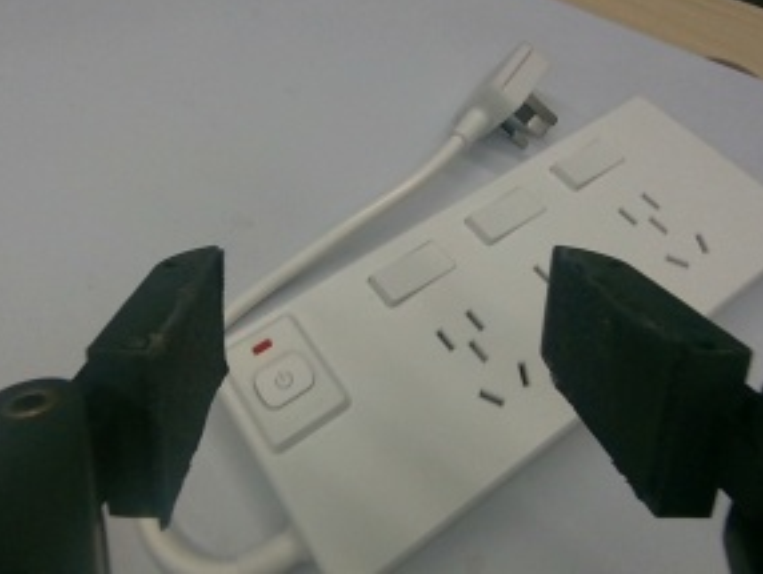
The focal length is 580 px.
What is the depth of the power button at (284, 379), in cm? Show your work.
Actual span ~ 1.7 cm
Edge pixels: (259, 395), (307, 366)
Span in the image = sqrt((307 - 259)**2 + (395 - 366)**2) = 56 px
Depth = focal length * actual span / span in the image = 580 * 1.7 / 56 = 17.6 cm
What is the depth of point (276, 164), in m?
0.265
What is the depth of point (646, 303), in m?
0.079
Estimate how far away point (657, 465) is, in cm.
7.2
